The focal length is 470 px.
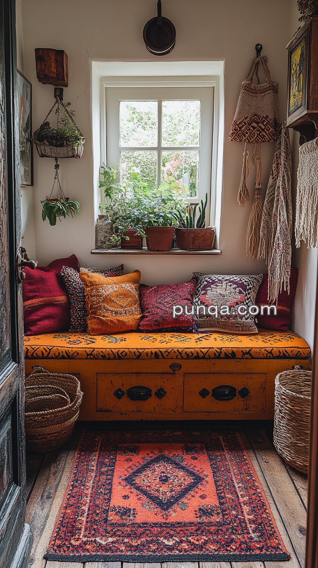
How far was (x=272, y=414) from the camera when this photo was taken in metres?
2.75

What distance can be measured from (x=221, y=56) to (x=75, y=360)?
2.12 m

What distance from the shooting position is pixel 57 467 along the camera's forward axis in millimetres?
2371

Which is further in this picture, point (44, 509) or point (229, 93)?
point (229, 93)

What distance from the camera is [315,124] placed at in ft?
7.33

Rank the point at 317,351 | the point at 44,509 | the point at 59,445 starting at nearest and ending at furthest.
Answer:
1. the point at 317,351
2. the point at 44,509
3. the point at 59,445

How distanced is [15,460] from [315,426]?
1023 millimetres

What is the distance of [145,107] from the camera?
134 inches

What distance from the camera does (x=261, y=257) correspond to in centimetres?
314

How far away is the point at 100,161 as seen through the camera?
11.2ft

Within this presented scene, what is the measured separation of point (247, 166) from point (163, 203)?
62 centimetres

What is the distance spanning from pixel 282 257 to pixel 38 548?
1985 mm

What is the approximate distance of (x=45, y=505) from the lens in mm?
2088

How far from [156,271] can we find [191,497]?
5.15 ft

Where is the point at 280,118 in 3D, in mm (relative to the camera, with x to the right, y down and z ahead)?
(788, -1076, 3087)

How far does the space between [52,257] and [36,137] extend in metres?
0.80

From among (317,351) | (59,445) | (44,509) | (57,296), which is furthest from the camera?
(57,296)

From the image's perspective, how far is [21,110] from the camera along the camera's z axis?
2858 mm

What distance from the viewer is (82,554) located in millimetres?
1807

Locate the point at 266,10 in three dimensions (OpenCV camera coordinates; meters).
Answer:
(0.68, -1.73, 3.01)

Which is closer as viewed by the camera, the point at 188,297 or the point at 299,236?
the point at 299,236

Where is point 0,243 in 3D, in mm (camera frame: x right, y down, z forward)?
(-474, -121, 1421)

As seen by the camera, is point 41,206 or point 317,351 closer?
point 317,351
